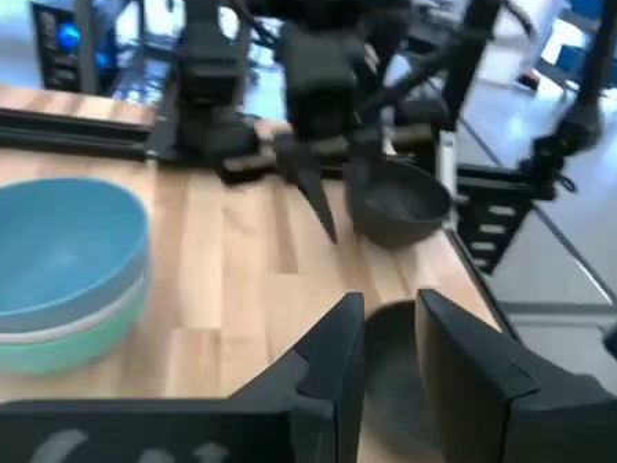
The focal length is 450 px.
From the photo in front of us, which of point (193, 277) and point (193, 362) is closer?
point (193, 362)

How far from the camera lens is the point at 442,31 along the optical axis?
2.761m

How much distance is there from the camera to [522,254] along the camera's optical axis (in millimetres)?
2192

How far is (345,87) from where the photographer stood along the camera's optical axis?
31.4cm

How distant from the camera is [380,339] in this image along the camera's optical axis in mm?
403

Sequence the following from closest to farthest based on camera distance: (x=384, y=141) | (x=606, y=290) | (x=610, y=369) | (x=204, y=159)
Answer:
(x=384, y=141) → (x=204, y=159) → (x=610, y=369) → (x=606, y=290)

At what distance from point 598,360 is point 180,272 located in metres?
1.841

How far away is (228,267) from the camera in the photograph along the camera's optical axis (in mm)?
513

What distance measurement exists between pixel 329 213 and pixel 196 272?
212mm

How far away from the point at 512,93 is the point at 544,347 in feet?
11.727

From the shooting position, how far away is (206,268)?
0.505 meters

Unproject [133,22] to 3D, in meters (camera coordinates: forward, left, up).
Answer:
(2.778, 1.050, 1.257)

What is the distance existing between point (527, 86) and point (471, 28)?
4.942 meters

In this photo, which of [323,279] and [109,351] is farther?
[323,279]

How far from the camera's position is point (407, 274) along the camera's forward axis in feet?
1.846

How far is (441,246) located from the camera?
62.5 centimetres

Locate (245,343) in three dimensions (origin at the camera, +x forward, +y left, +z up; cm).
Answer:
(43.4, 6.0, -10.7)

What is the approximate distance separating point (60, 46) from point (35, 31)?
0.426 ft

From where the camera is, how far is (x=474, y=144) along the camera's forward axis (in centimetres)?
316.1

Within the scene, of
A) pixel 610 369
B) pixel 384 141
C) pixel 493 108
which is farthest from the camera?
pixel 493 108

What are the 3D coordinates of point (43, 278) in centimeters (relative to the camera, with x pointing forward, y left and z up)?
(40.2, 22.7, -4.0)

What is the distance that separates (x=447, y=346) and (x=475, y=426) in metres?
0.015

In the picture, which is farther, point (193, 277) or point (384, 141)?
point (193, 277)
